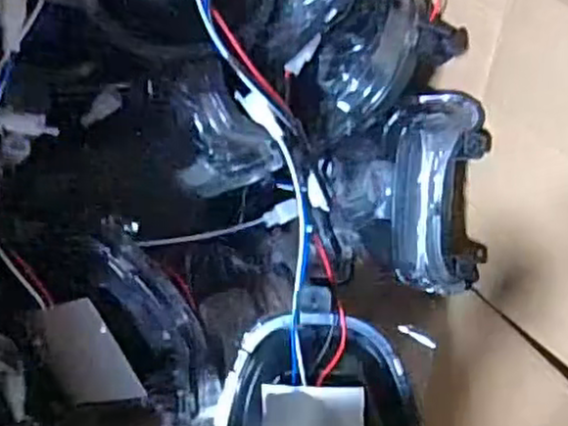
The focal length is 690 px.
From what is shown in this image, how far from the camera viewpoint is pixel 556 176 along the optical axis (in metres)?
0.403

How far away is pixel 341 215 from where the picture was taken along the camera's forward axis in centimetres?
52.9

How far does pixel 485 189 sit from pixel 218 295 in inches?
7.84

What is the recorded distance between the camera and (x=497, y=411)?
434 mm

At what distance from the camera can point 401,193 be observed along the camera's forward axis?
460 mm

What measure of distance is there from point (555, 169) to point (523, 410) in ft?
0.512

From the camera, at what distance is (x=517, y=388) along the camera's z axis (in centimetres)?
43.1

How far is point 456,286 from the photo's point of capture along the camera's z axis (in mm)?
462

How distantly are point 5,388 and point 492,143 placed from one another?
352mm

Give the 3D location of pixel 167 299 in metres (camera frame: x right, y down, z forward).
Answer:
(-0.076, 0.060, 0.482)

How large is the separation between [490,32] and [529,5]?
37mm

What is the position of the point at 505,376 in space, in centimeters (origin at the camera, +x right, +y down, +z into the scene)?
(14.7, 10.8, 43.7)

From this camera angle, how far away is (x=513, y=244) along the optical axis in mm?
449

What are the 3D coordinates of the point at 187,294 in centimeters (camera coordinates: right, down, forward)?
(-6.4, 5.7, 49.0)

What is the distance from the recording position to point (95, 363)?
16.81 inches

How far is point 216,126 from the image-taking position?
1.462ft

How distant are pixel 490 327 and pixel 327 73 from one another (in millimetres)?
202

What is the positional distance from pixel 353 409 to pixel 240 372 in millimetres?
77
